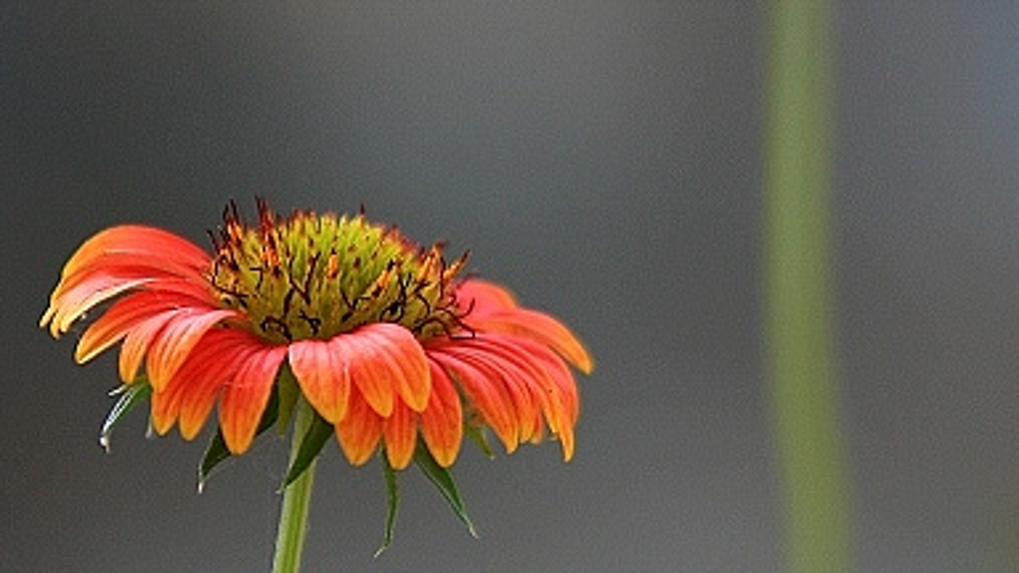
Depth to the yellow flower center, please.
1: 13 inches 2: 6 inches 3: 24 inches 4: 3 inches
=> 1
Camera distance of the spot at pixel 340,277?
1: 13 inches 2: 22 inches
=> 1
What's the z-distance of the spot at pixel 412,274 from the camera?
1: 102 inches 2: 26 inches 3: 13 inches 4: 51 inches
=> 3
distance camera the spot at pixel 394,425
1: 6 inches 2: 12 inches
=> 2
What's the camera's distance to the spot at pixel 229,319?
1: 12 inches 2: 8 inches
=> 1
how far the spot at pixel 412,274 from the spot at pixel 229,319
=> 1 inch
